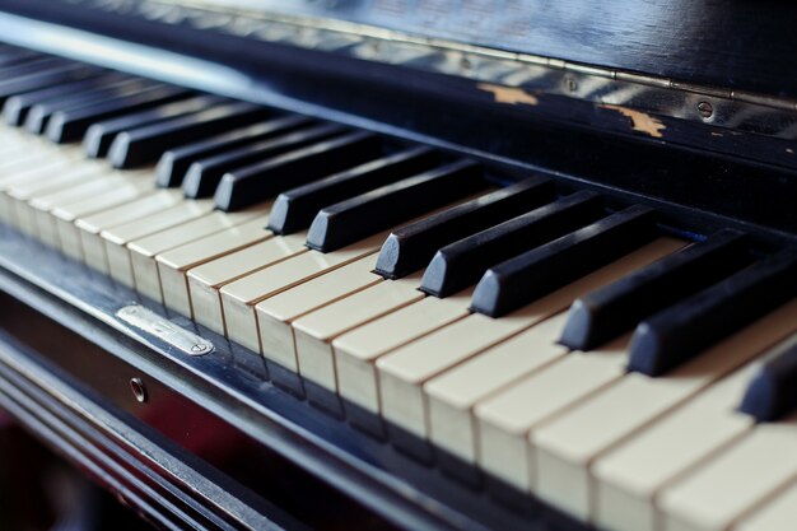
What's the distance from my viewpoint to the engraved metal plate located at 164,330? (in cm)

Along the camera's viewing axis, the engraved metal plate located at 164,330 is 76.9 cm out.

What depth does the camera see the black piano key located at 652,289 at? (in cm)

From the viewpoint of this photo, the black piano key located at 652,289 is 67.5 cm away.

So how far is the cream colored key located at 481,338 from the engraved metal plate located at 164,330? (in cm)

The vector from the cream colored key located at 481,338 to the engraved metal plate located at 164,330 has a length of 16.9 cm.

